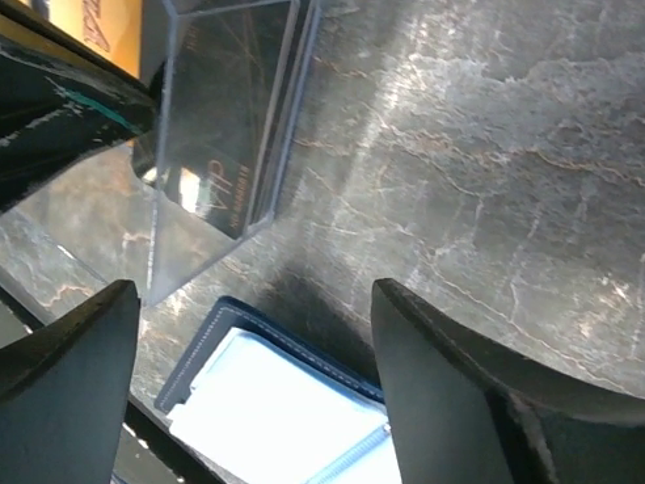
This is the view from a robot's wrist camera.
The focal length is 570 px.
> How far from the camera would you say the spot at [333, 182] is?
~18.7 centimetres
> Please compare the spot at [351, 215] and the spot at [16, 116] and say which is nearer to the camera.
the spot at [16, 116]
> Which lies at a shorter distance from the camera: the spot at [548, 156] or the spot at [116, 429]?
the spot at [116, 429]
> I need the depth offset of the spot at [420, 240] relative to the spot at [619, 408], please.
~11.0 centimetres
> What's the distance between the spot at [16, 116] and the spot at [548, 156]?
~14.0 centimetres
